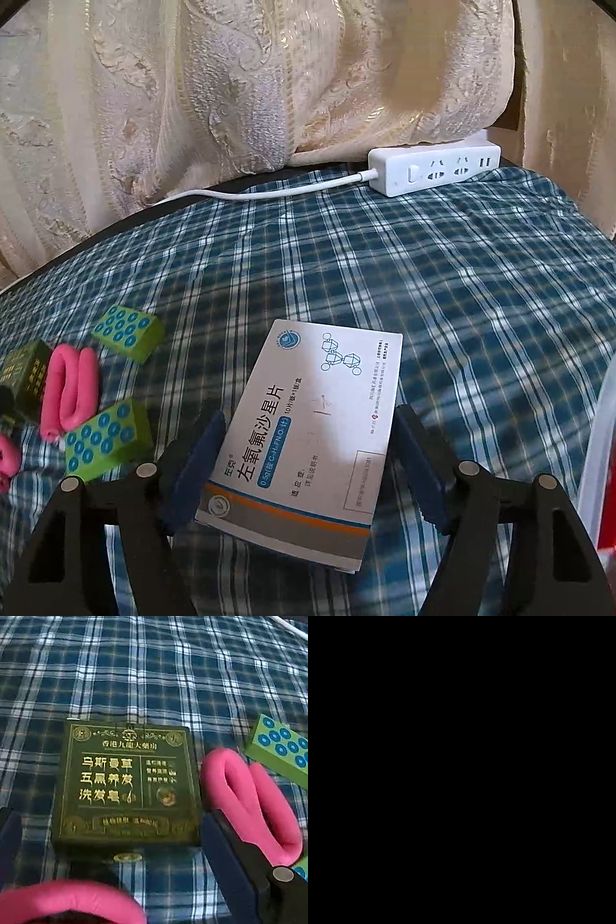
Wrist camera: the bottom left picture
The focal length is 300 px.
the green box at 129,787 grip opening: 64 millimetres.
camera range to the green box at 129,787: 132 millimetres.
